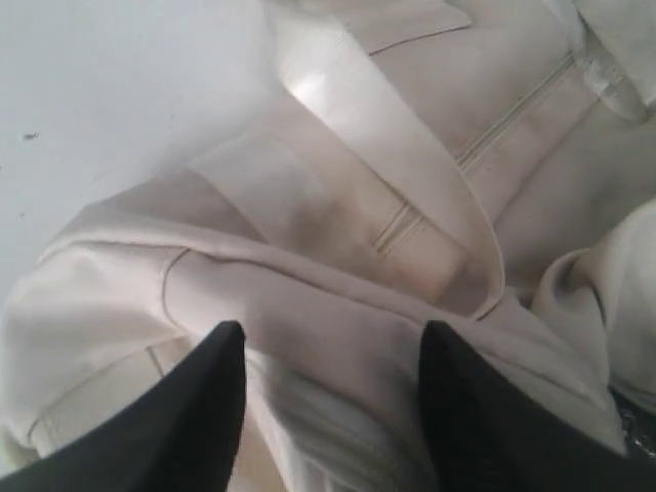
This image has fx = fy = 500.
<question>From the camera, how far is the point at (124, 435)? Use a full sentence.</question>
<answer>From the lens, the point at (124, 435) is about 7.2 centimetres away.</answer>
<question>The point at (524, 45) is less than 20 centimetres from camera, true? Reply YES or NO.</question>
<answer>NO.</answer>
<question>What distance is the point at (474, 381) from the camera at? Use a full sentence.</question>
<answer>The range from the camera to the point at (474, 381) is 8.8 centimetres.</answer>
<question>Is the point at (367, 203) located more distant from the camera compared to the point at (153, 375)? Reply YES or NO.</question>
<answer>YES.</answer>
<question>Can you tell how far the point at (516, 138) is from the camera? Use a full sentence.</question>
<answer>The distance from the camera to the point at (516, 138) is 26.8 centimetres.</answer>
